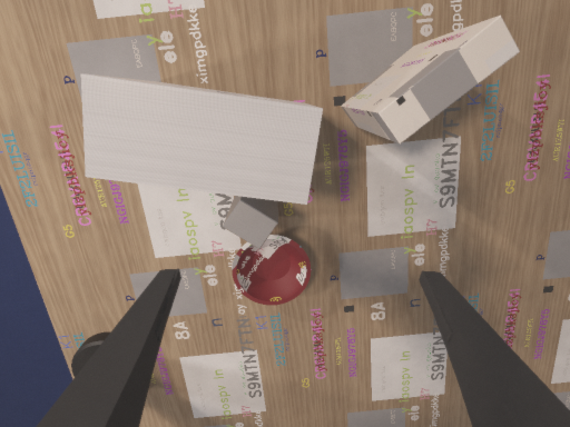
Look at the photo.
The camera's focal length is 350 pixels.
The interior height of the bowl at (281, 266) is 2 cm.
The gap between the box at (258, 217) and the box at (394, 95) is 11 cm.
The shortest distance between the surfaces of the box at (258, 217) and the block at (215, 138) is 2 cm.
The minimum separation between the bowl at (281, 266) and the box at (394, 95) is 14 cm.
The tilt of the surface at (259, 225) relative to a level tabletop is 0°.
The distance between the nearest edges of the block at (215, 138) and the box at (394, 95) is 4 cm.
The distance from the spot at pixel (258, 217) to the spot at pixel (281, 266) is 12 cm.
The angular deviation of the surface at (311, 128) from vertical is 90°.
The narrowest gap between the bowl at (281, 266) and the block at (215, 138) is 7 cm.
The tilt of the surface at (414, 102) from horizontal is 0°.
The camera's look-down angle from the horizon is 71°.
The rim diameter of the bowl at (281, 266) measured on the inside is 8 cm.
